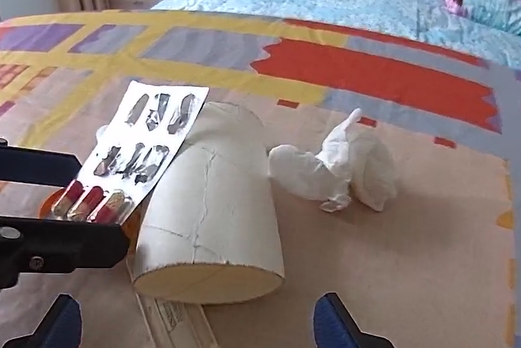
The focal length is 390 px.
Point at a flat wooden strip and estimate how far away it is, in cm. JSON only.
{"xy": [180, 331], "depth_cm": 14.9}
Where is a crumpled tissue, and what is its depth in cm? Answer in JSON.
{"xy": [332, 170], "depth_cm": 15.5}
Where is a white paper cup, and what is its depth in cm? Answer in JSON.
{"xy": [212, 214], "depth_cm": 14.6}
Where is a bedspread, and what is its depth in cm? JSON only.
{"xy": [427, 274], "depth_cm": 14.8}
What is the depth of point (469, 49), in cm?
81.8
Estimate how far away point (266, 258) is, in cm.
13.4
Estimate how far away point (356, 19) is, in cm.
94.5
